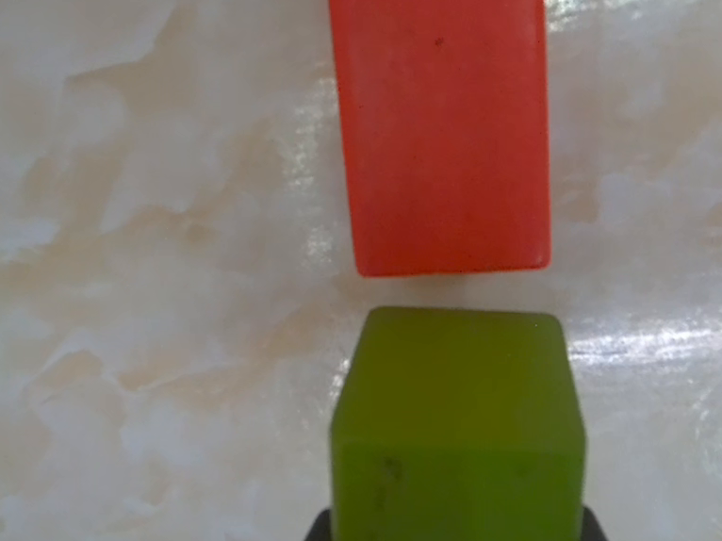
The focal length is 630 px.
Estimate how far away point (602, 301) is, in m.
0.126
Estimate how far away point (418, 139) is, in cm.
9.1
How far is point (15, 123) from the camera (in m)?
0.123
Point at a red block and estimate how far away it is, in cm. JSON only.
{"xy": [440, 35], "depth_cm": 8.7}
